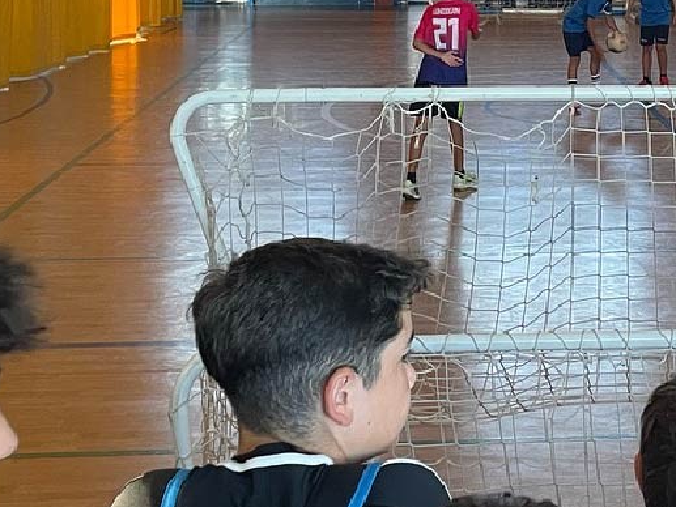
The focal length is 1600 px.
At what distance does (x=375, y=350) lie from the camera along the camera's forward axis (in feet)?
7.07

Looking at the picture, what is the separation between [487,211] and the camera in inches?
396

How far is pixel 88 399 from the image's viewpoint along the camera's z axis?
6.37m

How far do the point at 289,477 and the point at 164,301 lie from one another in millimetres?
5977

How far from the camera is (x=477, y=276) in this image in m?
8.19

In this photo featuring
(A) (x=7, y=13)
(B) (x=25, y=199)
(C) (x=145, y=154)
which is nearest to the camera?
(B) (x=25, y=199)

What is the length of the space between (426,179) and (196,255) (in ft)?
9.87

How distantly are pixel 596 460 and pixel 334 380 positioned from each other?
3529 millimetres

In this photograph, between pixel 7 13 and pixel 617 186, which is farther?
pixel 7 13

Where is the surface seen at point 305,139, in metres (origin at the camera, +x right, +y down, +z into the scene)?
(-0.25, -0.92, 12.96)

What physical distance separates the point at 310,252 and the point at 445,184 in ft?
29.7

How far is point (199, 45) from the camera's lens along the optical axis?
73.1 ft

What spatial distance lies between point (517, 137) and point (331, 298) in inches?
441

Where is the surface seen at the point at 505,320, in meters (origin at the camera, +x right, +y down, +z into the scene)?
(0.75, 0.31, 7.21)

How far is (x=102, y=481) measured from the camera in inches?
215

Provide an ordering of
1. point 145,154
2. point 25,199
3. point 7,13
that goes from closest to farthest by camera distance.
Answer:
1. point 25,199
2. point 145,154
3. point 7,13

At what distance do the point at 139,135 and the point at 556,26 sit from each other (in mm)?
14040

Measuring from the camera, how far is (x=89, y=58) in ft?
67.2

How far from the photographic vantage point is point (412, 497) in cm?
192

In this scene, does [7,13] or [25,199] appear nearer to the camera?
[25,199]

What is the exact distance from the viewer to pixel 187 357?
6.89m

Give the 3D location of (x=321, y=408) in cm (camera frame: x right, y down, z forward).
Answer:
(-2, 20, 213)
